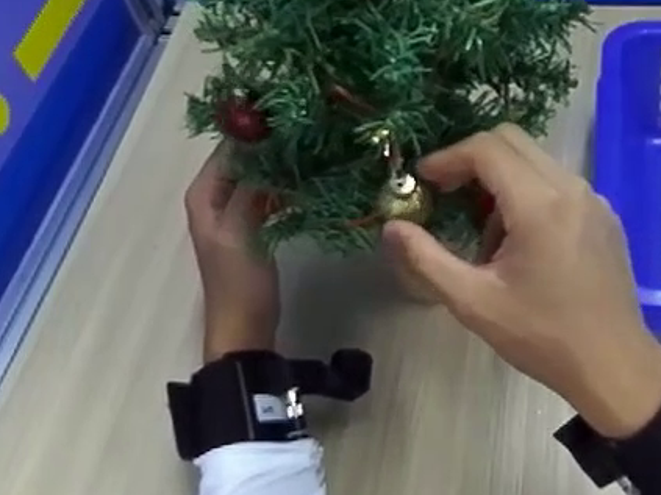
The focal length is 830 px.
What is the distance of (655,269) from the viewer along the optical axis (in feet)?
1.969

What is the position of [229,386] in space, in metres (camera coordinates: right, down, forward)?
(-0.055, 0.082, 0.539)

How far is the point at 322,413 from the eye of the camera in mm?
614

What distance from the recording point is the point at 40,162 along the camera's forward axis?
0.835 meters

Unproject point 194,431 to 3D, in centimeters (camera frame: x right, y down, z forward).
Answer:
(-7.4, 10.7, 54.2)

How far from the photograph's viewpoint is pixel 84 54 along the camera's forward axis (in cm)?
88.5

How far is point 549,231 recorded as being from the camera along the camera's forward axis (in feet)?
1.166

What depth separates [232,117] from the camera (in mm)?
473

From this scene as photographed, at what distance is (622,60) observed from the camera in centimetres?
61.3

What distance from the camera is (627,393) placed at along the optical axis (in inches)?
14.03

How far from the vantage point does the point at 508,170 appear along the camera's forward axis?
367 millimetres
